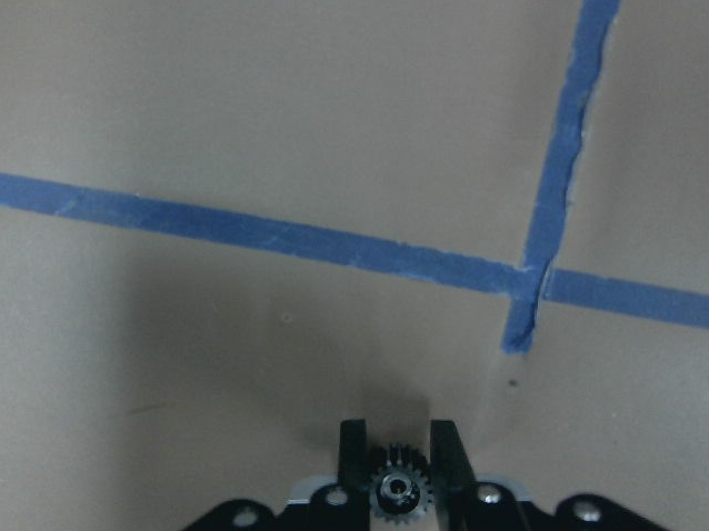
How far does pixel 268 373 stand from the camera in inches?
6.33

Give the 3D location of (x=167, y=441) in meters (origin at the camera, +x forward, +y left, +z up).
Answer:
(0.167, 0.061, -0.057)

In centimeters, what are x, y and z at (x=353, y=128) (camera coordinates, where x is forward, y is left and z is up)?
(14.7, 0.0, 3.9)

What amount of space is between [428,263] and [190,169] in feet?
0.247

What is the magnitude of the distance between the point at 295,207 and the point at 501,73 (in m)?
0.069

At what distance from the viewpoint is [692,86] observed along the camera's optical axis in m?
0.139

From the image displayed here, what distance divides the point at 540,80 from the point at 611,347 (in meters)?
0.081

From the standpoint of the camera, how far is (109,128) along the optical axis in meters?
0.151

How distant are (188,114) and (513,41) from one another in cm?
9.4

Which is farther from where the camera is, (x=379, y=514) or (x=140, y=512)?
(x=140, y=512)

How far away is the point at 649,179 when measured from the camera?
0.473 feet

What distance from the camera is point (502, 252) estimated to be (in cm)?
15.0

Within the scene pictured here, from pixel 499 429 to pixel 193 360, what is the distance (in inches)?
3.85

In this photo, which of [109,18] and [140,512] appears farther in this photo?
[140,512]

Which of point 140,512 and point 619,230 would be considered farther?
point 140,512

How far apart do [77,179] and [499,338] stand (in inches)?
5.32

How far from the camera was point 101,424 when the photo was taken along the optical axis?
0.549 feet

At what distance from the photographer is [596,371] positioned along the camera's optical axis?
15.5cm

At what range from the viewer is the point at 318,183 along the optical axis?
5.90 inches

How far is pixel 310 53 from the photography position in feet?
0.472

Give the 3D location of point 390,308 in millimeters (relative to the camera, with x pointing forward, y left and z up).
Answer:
(155, -11, -13)
